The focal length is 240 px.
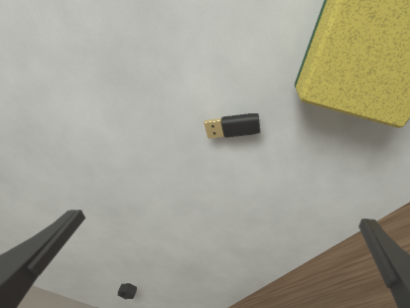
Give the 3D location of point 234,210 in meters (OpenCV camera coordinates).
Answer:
(0.030, 0.052, 0.210)

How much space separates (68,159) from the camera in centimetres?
21.4

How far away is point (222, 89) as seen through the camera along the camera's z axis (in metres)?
0.16

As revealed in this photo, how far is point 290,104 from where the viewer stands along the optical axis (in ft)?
0.50

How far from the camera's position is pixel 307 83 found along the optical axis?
0.12 metres

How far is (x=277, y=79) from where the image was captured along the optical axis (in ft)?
0.49

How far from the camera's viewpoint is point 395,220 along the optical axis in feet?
0.59

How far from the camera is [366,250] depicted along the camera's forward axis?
8.10 inches

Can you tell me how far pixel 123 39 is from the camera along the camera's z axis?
0.518 feet

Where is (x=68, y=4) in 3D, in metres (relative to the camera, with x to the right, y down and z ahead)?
(-0.069, -0.078, 0.156)
